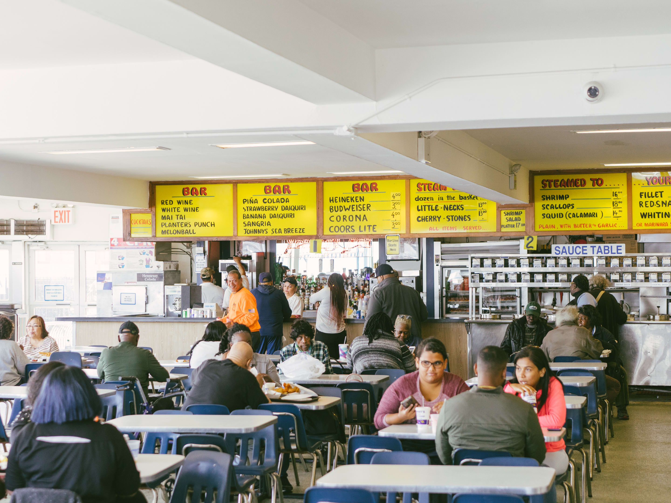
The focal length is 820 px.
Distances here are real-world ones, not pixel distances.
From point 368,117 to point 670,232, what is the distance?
6.27 metres

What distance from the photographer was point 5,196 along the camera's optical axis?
851 cm

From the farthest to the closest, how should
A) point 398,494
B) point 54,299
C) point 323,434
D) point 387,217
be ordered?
point 54,299 → point 387,217 → point 323,434 → point 398,494

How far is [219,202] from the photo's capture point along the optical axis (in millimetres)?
10806

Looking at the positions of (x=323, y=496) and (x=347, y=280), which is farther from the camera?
(x=347, y=280)

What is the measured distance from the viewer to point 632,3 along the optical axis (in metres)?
4.23

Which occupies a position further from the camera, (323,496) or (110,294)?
(110,294)

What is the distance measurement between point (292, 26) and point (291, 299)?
685 centimetres

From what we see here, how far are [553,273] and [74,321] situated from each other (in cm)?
650

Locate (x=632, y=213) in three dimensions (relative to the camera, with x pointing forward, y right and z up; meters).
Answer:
(10.11, 3.59, 0.46)

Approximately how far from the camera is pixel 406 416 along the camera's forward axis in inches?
186

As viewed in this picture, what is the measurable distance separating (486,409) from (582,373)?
3.48 m

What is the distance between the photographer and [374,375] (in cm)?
660

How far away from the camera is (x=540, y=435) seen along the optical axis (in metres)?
3.96

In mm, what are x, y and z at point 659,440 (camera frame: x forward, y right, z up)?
(7795, 3021, -1764)

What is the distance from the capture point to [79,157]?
8.24 metres

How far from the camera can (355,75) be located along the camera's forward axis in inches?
189

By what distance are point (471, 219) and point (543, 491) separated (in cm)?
731

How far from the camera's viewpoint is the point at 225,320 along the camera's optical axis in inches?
368

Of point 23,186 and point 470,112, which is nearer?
point 470,112

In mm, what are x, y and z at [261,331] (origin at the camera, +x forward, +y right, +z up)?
(9716, -890, -953)

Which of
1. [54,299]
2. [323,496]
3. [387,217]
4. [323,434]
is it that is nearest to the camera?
[323,496]

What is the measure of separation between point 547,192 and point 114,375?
5.98 metres
